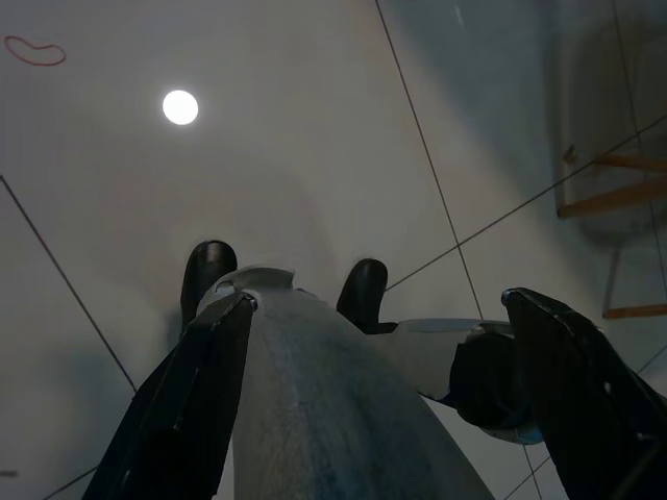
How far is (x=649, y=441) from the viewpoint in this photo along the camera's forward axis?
65mm

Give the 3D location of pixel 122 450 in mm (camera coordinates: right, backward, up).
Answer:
(-33, -64, -31)

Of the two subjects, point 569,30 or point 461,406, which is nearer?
point 461,406

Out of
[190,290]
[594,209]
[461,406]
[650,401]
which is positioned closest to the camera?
[650,401]

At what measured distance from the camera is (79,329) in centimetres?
59.4

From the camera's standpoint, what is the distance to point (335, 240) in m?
0.72

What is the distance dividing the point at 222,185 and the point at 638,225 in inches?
42.81

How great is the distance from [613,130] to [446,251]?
1.943 ft

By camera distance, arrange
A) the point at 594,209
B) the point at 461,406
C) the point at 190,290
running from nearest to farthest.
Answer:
the point at 461,406, the point at 190,290, the point at 594,209

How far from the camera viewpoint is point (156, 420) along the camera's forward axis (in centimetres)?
6.8

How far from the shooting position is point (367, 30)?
73.0 centimetres

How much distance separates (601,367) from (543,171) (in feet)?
3.22

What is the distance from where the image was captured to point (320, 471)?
0.11m

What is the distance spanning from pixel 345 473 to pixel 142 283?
1.913 feet

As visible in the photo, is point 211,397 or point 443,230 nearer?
point 211,397

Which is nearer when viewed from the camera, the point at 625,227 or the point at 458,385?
the point at 458,385

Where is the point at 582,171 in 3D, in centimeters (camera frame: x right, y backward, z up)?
(57.5, -100.4, 18.2)

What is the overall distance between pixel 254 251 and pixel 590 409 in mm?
615

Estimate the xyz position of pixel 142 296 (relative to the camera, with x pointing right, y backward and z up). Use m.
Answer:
(-0.291, -0.619, -0.071)

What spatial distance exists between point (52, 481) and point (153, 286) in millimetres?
307

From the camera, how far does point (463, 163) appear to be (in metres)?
0.85

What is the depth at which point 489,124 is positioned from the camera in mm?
874

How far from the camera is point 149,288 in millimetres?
622
